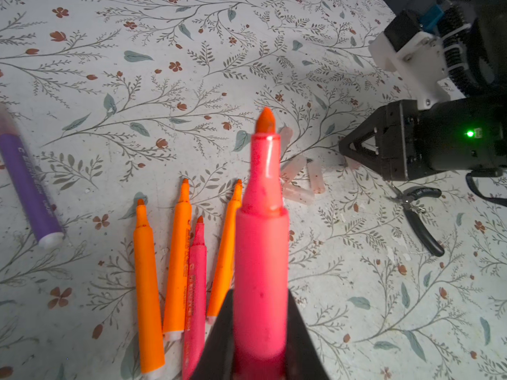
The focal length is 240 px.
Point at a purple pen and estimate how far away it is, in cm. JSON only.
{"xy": [41, 216], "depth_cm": 17.9}
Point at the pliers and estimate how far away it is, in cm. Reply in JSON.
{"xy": [416, 192], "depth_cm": 32.9}
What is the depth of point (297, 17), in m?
0.46
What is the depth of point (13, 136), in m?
0.20
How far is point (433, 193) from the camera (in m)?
0.34
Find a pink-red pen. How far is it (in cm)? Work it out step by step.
Location: (260, 296)
Opposite edges: (235, 243), (288, 244)
Size in the image = sqrt((288 - 235)^2 + (244 - 243)^2) = 53 px
True size ≈ 1.3 cm
Distance = focal length * true size / size in the image = 240 * 1.3 / 53 = 5.9 cm
